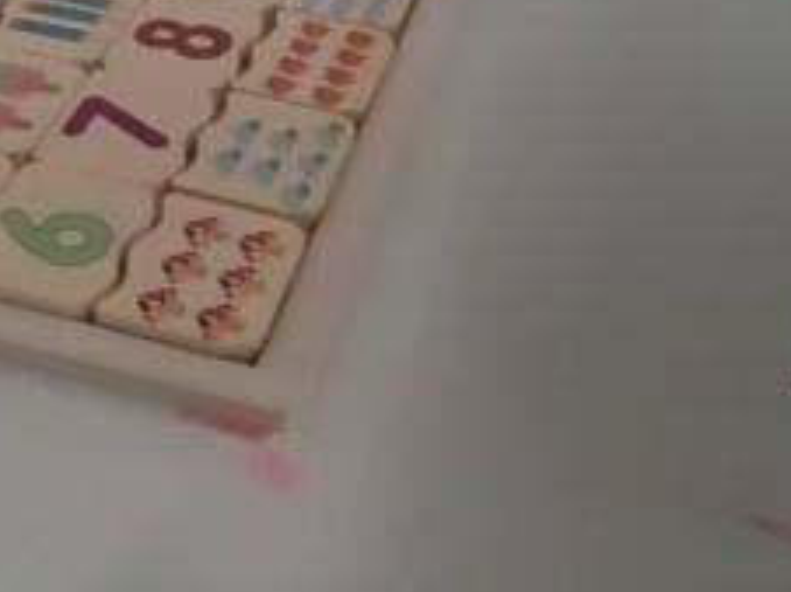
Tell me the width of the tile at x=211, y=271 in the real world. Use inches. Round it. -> Around 1 in, I'd say.
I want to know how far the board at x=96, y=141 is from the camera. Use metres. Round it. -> Close to 0.27 m.
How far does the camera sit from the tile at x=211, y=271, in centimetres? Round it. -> 24 cm from the camera.
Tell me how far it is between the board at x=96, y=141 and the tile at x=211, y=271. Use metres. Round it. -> Approximately 0.04 m.
